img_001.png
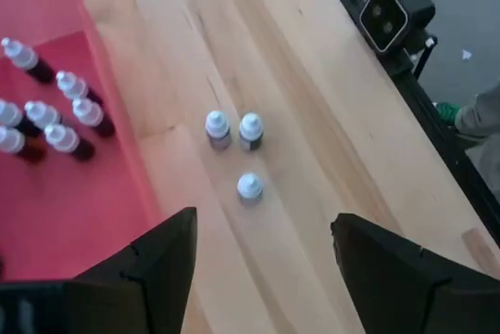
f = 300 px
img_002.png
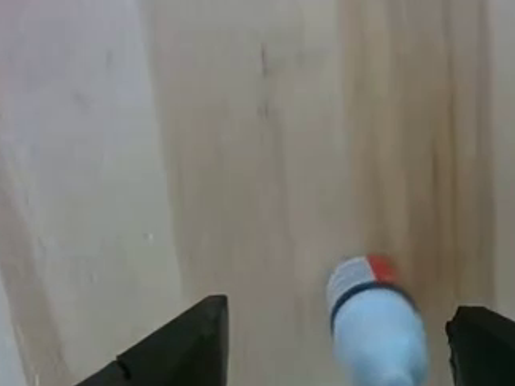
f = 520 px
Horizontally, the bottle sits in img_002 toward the right.
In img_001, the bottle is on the left.
